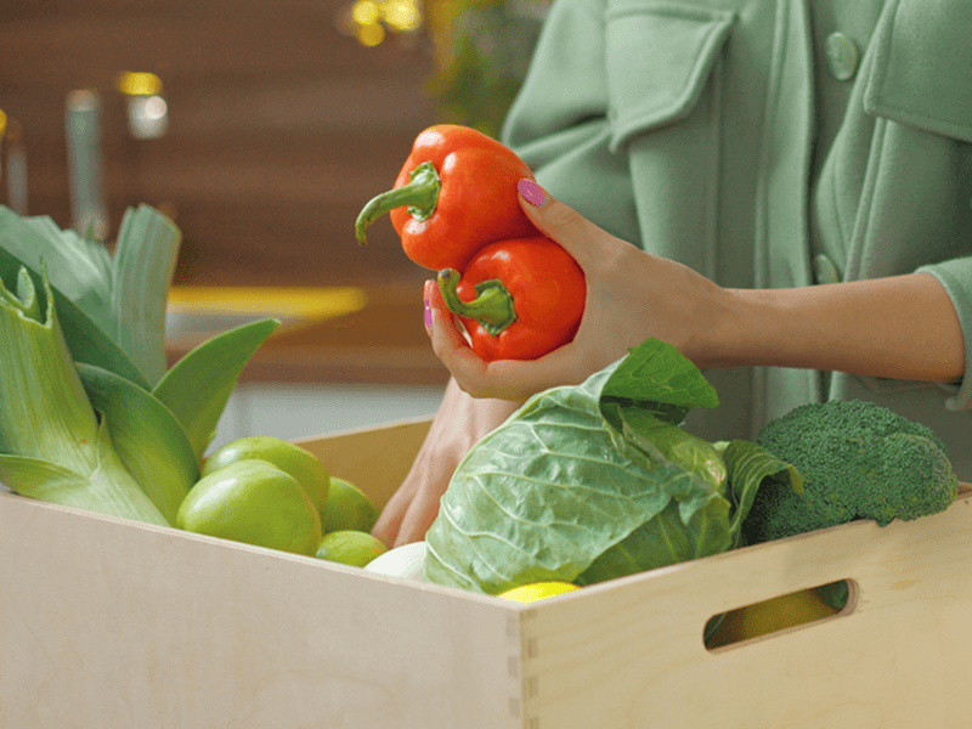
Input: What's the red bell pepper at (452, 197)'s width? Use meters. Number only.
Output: 0.080
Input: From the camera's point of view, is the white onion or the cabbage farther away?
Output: white onion
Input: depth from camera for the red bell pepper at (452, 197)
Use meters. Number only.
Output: 0.932
